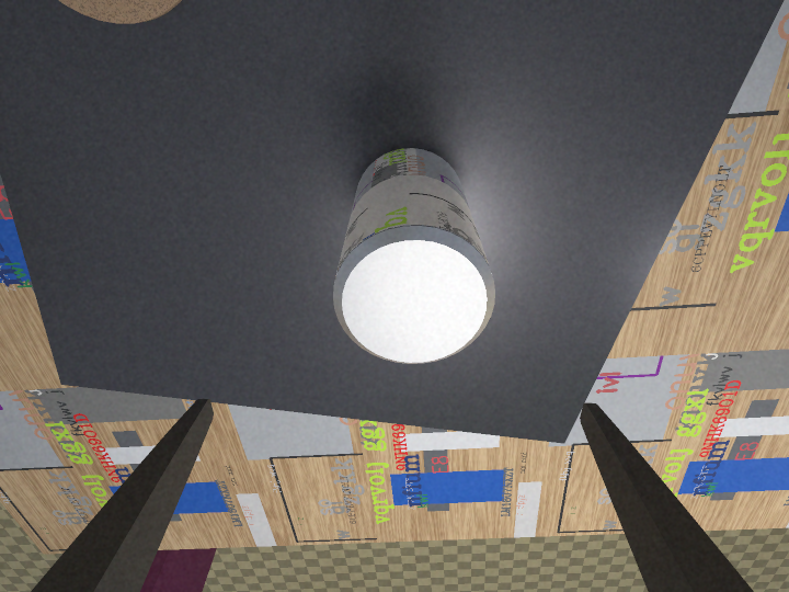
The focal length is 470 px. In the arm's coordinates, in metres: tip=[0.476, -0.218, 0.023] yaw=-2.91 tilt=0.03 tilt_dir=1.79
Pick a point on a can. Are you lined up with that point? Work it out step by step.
Can: pixel (412, 262)
Spot straight below the gripper: (397, 286)
Gap right in the picture: about 0.005 m
Gap up in the picture: about 0.010 m
Picture right, in the arm's axes = (cos(yaw), sin(yaw)) = (cos(-2.91), sin(-2.91)) = (-0.973, -0.230)
Picture up, in the arm's axes = (-sin(yaw), cos(yaw)) = (0.230, -0.973)
Move = gap right * picture right + gap up * picture up = 0.005 * (-0.973, -0.230) + 0.010 * (0.230, -0.973) = (-0.003, -0.011) m
New position = tip + move = (0.476, -0.218) + (-0.003, -0.011) = (0.473, -0.229) m
Distance to move = sqrt((-0.003)^2 + (-0.011)^2) = 0.011 m
Lined up (within 0.02 m)? 0.011 < 0.02, so yes
